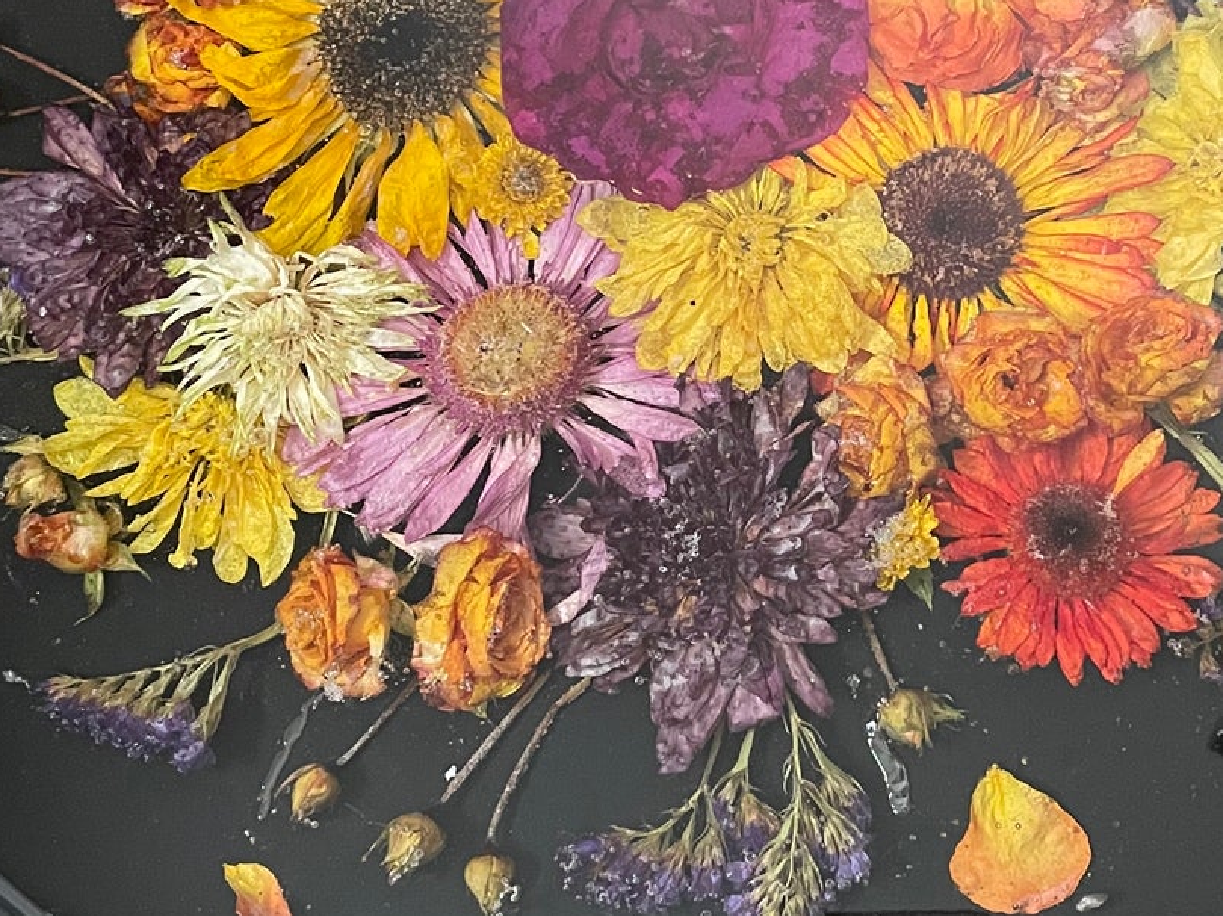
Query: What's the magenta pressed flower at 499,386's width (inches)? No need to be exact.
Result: 3 in
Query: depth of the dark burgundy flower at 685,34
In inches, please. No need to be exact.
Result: 20 in
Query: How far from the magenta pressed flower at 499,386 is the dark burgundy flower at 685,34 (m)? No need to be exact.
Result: 0.08 m
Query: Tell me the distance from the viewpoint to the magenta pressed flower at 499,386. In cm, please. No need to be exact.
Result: 50 cm
